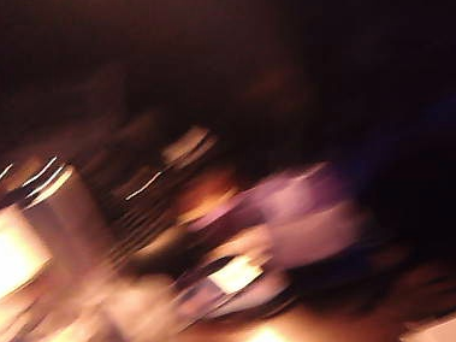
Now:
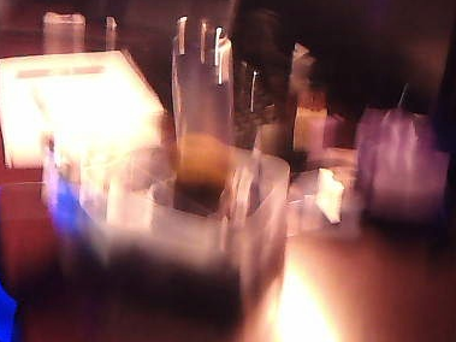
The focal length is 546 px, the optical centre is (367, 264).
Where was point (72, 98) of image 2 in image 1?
out of view
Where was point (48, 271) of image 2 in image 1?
out of view
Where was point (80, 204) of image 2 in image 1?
out of view
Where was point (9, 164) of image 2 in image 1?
out of view
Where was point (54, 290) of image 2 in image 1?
out of view
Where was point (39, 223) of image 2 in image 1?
out of view
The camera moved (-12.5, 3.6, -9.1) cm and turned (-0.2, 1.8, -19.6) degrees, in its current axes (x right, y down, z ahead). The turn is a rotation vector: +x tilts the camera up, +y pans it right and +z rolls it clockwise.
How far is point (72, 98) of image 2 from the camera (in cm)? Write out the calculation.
Same point in image 1: out of view, so can't triangulate
Depth by eye ≈ 97.0 cm
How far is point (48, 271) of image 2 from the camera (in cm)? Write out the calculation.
Same point in image 1: out of view, so can't triangulate
Depth by eye ≈ 59.9 cm
